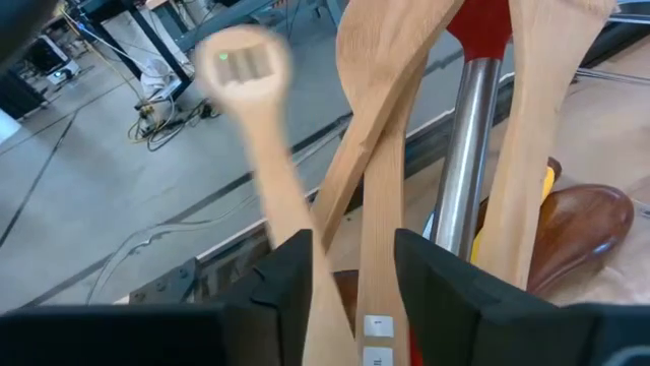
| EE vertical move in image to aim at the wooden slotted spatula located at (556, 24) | up |
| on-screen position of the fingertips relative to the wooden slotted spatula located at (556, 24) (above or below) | below |
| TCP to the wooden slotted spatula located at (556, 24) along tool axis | 4 cm |
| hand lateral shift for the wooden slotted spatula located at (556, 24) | right 7 cm |
